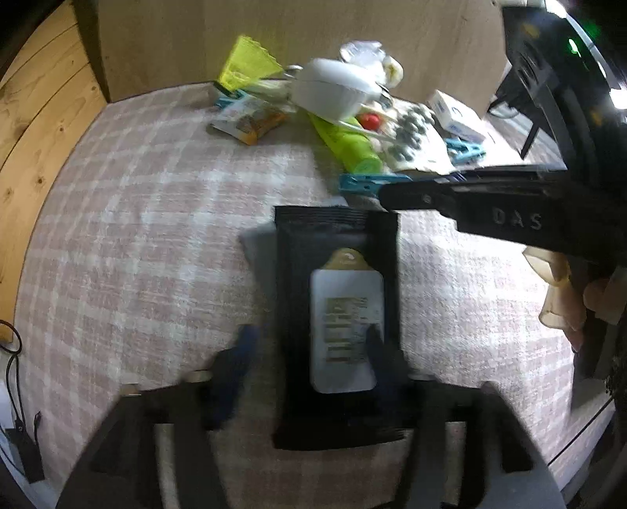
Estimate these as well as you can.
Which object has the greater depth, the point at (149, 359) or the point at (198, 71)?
The point at (198, 71).
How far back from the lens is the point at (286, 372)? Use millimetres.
Approx. 117 mm.
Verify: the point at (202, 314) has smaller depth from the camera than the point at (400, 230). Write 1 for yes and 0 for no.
1
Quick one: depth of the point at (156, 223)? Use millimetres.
Approx. 148 mm.
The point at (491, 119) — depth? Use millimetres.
Approx. 272 mm.
